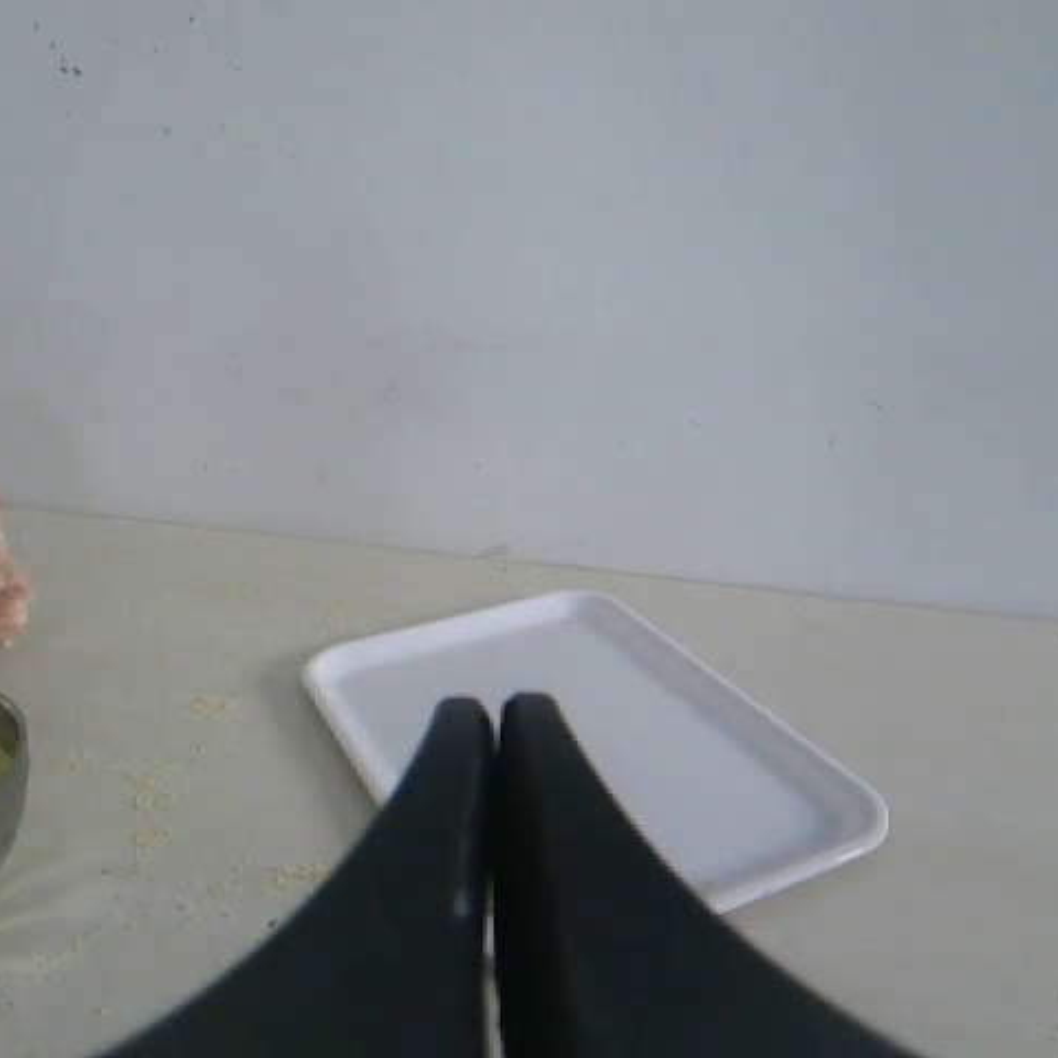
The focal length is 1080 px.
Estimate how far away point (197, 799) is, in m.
0.496
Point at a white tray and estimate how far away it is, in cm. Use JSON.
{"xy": [739, 803], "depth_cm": 48.6}
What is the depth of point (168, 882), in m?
0.445
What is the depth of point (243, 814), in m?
0.486
